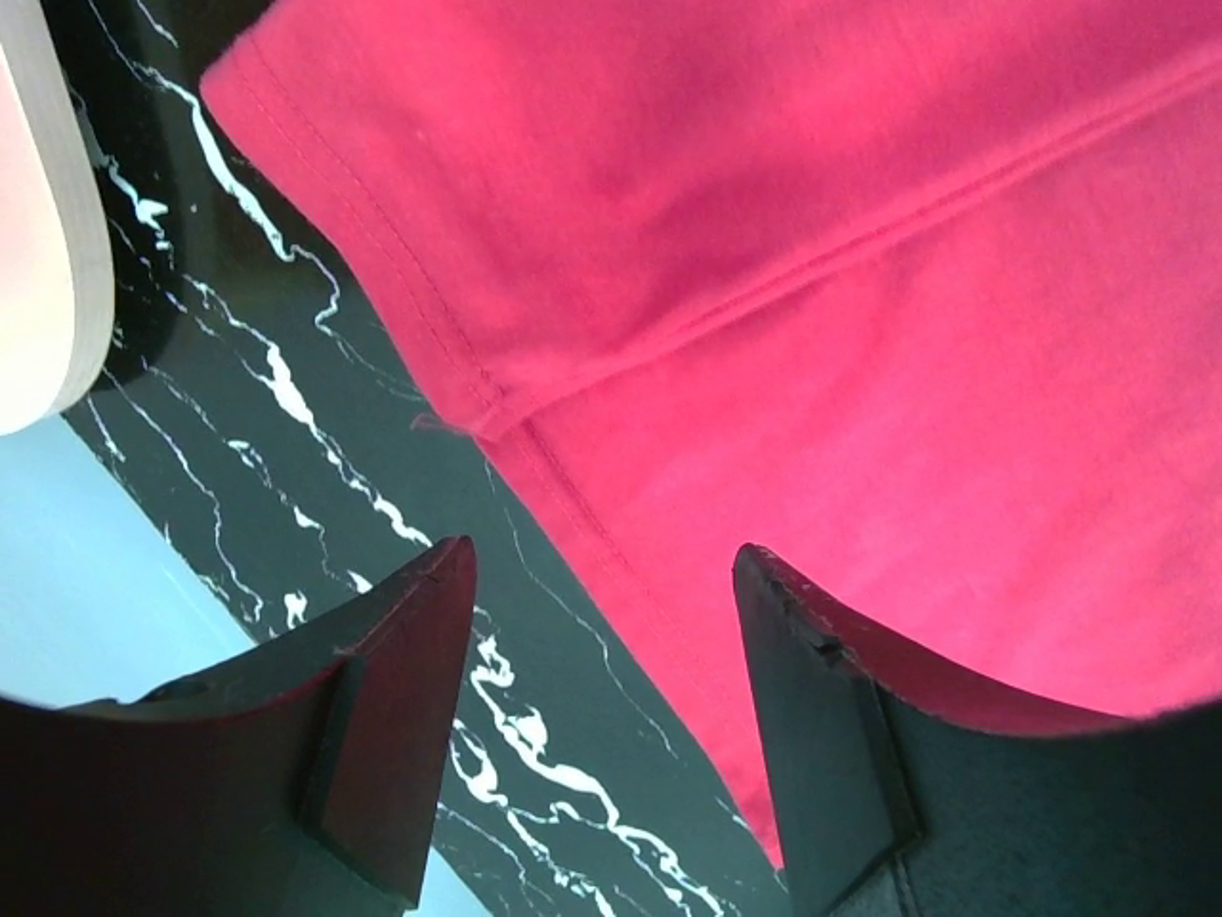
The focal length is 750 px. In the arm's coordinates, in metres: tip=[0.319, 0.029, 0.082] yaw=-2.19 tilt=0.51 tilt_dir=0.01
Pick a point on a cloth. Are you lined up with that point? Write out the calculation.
Cloth: pixel (842, 285)
Spot straight below the gripper: (686, 429)
Gap right in the picture ~ 0.036 m
Gap up in the picture ~ 0.044 m
Picture right, in the arm's axes = (cos(yaw), sin(yaw)) = (cos(-2.19), sin(-2.19)) = (-0.580, -0.814)
Picture up, in the arm's axes = (-sin(yaw), cos(yaw)) = (0.814, -0.580)
Move = gap right * picture right + gap up * picture up = 0.036 * (-0.580, -0.814) + 0.044 * (0.814, -0.580) = (0.015, -0.055) m
Goal = tip + move = (0.319, 0.029) + (0.015, -0.055) = (0.334, -0.026) m
Distance to move = sqrt(0.015**2 + (-0.055)**2) = 0.057 m
Lined up (within 0.02 m)? 0.057 >= 0.02, so no
